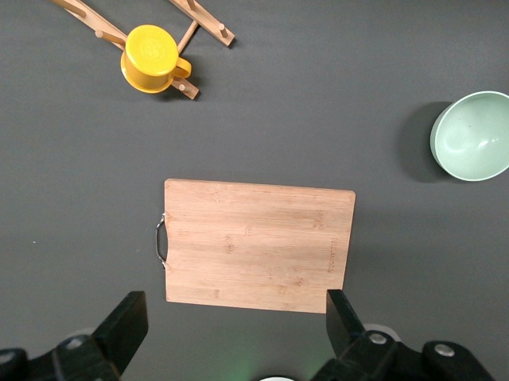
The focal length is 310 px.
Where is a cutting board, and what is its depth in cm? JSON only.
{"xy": [251, 245], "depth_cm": 56.0}
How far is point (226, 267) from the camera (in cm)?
57.4
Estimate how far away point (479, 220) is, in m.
0.547
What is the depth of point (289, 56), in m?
0.496
